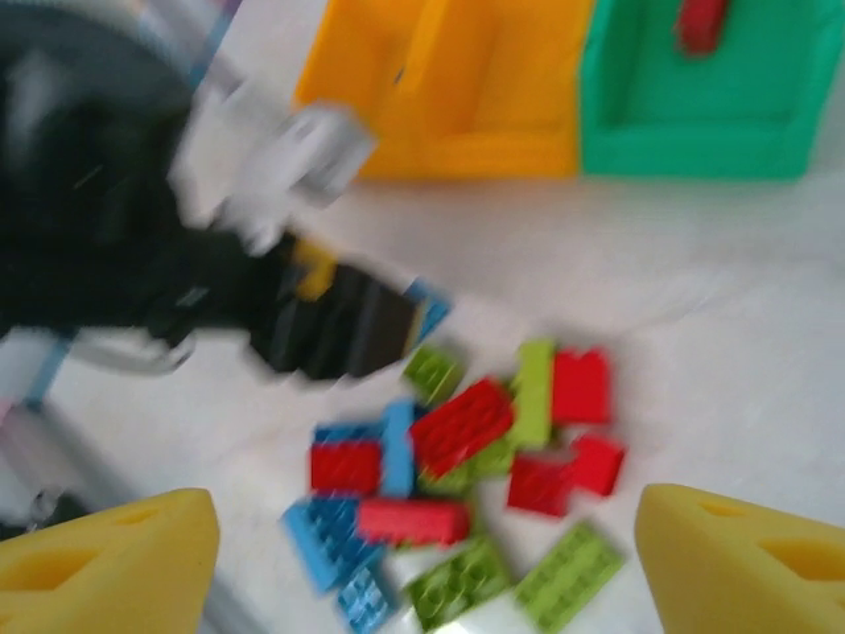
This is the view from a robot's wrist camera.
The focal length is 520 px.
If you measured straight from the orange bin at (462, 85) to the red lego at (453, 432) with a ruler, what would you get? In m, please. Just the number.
0.270
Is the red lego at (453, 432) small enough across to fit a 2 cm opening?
No.
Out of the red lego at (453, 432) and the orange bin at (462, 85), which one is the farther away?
orange bin
